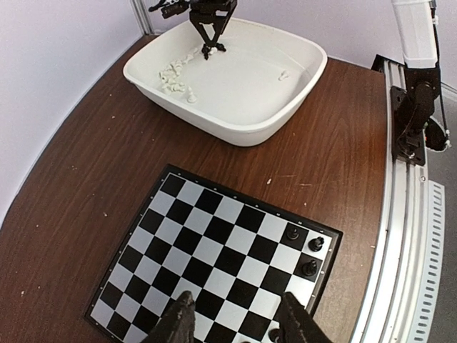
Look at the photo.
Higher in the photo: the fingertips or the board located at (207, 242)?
In the photo, the board located at (207, 242) appears higher than the fingertips.
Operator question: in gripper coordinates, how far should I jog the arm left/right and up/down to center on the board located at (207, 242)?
It's 1.6 inches left and 4.6 inches down.
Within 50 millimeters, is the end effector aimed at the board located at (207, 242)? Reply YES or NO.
NO.
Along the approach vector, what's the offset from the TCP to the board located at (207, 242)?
7.2 inches more.
